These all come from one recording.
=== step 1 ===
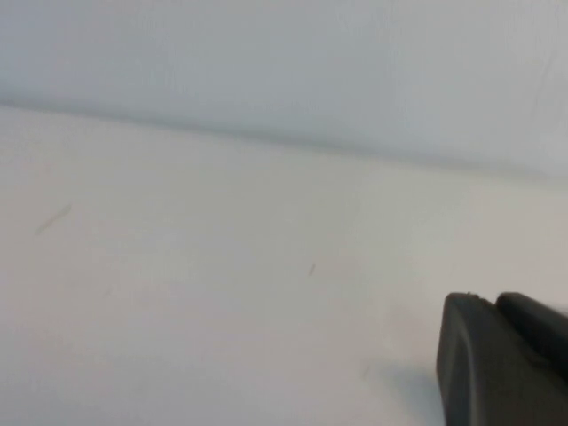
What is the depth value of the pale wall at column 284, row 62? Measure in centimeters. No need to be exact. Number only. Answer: 57
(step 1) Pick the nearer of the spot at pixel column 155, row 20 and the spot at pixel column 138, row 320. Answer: spot at pixel column 138, row 320
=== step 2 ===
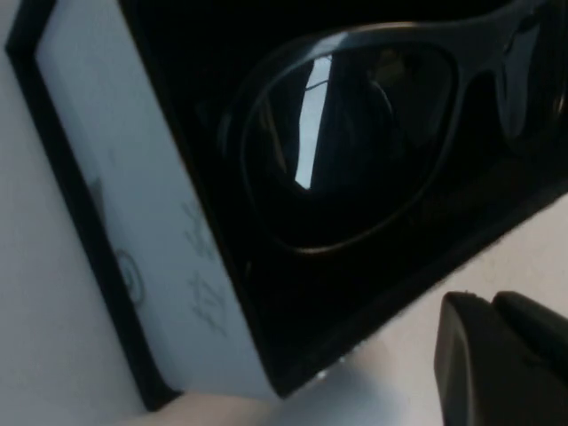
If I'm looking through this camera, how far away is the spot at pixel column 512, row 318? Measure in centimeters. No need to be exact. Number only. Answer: 10
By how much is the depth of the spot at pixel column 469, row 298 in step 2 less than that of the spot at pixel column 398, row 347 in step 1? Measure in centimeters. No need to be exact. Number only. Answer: 27
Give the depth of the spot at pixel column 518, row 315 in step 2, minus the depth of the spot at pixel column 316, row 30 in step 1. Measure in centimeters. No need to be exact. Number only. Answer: -45
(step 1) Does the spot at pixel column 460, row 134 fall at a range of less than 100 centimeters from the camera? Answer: Yep.
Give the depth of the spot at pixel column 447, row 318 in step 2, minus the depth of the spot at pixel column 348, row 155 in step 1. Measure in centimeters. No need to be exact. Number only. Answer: -51
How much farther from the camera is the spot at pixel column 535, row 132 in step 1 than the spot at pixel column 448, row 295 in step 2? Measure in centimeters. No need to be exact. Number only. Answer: 45
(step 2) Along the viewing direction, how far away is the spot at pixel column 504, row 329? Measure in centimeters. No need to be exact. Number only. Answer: 9
